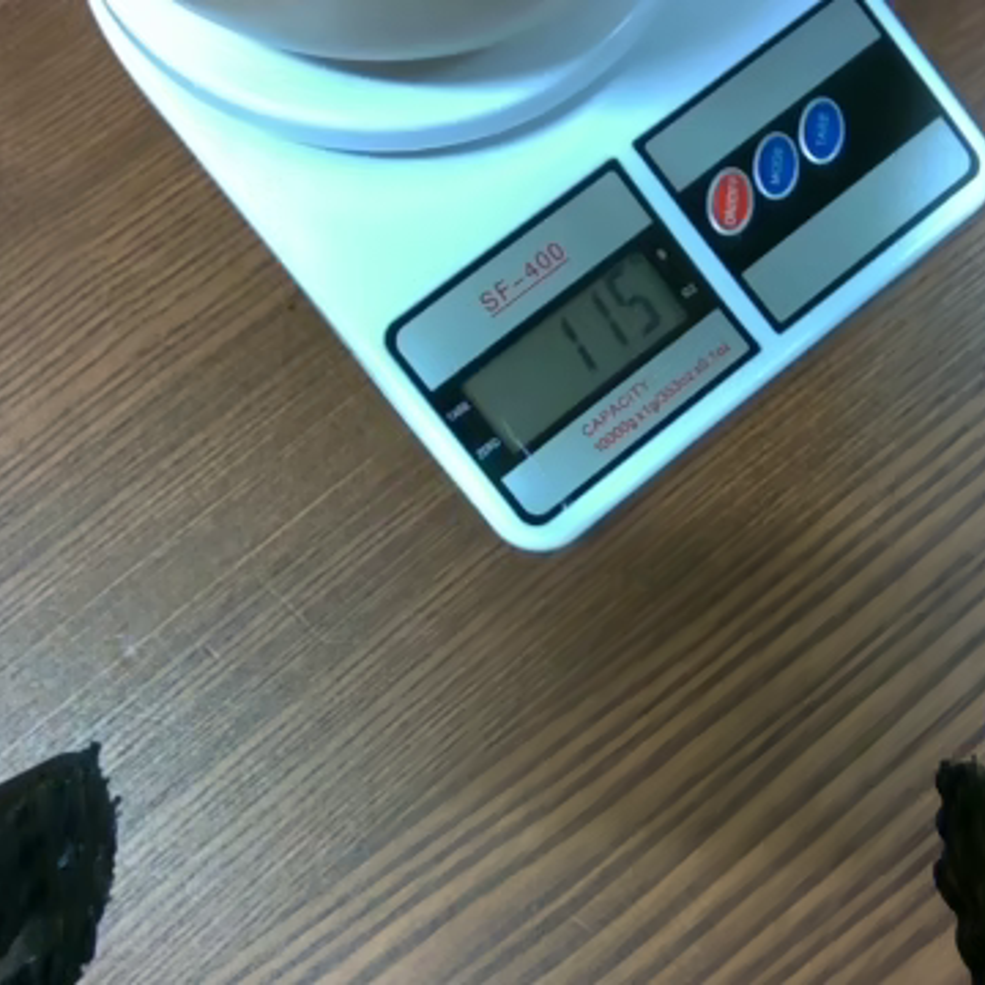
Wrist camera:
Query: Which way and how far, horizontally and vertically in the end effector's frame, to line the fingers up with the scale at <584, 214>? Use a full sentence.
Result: Aligning the claw with the scale at <584, 214> in the tool frame takes 0.8 cm right and 4.1 cm up.
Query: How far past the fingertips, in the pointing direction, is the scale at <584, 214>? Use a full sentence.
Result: For the fingertips to be even with the scale at <584, 214>, the arm must advance 13.7 cm.
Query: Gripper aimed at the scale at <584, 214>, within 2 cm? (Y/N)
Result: N
